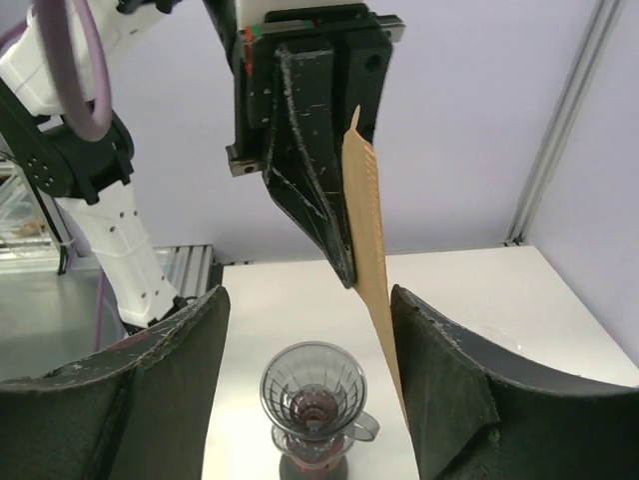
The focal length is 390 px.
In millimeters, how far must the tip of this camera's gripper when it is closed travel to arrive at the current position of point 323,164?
70

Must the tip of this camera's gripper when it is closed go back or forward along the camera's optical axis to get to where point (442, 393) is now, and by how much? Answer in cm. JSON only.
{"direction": "back", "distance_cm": 6.0}

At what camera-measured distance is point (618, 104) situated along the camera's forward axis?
66.8 centimetres

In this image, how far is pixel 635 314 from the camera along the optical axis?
0.656m

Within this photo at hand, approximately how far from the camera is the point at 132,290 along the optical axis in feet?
1.599

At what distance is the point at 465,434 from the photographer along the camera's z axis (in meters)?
0.076

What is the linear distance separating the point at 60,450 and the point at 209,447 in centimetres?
56.0

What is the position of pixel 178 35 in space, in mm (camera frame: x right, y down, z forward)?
(-225, -331, 617)

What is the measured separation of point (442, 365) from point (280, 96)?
0.450ft

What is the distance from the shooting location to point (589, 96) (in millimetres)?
725

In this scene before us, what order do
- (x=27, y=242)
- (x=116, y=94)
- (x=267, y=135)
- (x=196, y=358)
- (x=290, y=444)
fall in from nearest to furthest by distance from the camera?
1. (x=196, y=358)
2. (x=267, y=135)
3. (x=290, y=444)
4. (x=116, y=94)
5. (x=27, y=242)

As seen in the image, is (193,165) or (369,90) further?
(193,165)

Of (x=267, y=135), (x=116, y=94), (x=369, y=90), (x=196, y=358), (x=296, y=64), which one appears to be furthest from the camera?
(x=116, y=94)

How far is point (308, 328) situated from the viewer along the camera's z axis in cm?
70.3

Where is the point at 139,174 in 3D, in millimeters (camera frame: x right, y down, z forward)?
(-350, -134, 757)

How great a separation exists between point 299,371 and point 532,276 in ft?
2.022

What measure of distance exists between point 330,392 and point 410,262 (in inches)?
18.64

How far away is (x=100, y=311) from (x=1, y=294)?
0.226 metres

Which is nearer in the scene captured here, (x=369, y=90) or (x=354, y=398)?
(x=369, y=90)

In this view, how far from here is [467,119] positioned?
0.766 m

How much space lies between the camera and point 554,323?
2.354ft

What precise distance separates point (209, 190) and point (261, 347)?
337 mm

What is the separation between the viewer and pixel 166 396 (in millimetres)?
83

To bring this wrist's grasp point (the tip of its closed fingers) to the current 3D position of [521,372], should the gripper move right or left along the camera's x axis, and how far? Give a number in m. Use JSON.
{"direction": "right", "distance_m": 0.043}

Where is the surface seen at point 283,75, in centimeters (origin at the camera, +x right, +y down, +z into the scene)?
(-1.5, -7.0, 16.3)

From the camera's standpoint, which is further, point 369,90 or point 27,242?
point 27,242

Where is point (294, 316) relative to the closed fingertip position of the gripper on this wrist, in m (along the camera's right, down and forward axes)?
(-0.043, 0.115, 0.574)
